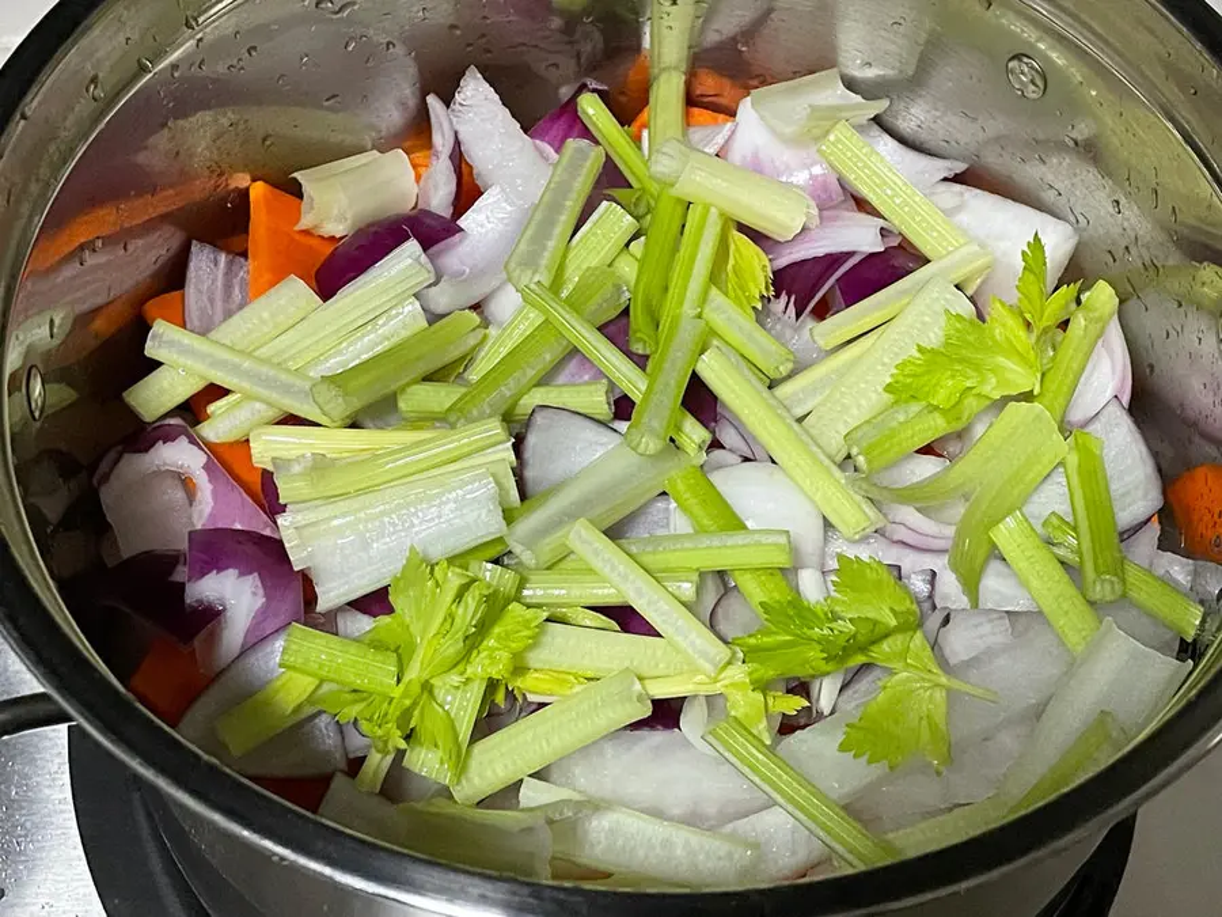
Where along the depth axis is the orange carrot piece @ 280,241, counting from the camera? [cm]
47 cm

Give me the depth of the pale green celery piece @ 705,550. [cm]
42 cm

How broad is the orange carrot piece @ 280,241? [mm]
24 mm

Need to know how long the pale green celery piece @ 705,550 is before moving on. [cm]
5 cm

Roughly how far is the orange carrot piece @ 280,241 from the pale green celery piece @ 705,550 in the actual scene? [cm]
13 cm

